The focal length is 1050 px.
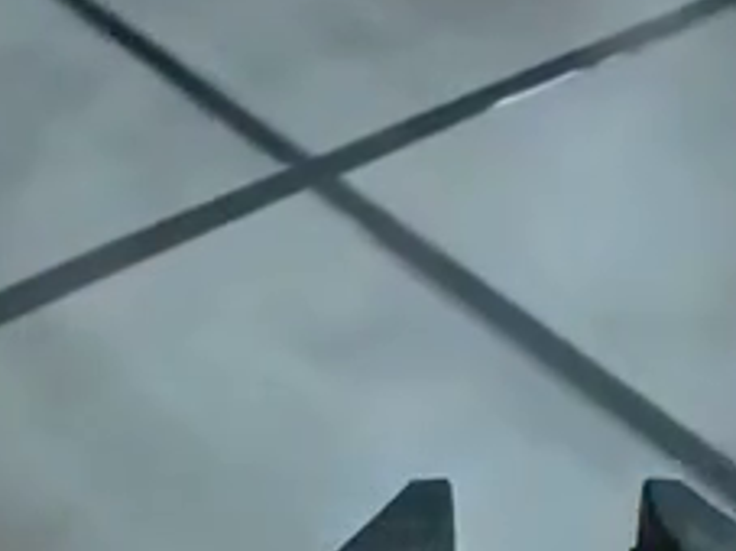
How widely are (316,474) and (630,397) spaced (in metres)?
0.546

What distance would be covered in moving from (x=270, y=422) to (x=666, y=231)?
0.939 metres

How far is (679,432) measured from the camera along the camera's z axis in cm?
165.4

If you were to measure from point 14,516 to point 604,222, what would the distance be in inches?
48.14

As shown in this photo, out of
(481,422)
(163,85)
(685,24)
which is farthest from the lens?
(685,24)

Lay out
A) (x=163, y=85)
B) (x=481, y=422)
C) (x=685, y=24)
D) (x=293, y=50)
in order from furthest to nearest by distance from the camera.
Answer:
(x=685, y=24) > (x=293, y=50) > (x=163, y=85) > (x=481, y=422)

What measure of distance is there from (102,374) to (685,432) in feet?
3.034

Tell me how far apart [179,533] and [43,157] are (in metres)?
0.868

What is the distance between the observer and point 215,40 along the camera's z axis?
239.4 cm

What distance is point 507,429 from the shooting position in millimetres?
1625

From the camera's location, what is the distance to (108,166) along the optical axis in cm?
200.0

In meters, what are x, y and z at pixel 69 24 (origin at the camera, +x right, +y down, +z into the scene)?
(-0.632, -0.535, 2.377)

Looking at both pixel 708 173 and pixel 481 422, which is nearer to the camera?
pixel 481 422

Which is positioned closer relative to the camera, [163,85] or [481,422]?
[481,422]

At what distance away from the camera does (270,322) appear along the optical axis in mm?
1748

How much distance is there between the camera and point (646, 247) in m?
2.027

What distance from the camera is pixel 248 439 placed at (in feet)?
5.114

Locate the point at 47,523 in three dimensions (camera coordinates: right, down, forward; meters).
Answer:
(-0.424, 0.333, 1.420)

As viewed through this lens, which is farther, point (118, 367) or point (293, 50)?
point (293, 50)

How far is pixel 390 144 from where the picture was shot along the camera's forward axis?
2193 millimetres

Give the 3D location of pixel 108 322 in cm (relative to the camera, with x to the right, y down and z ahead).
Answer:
(-40.6, 7.8, 171.5)

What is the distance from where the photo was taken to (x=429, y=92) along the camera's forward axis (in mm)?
2329

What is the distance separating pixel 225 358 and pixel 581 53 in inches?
52.42
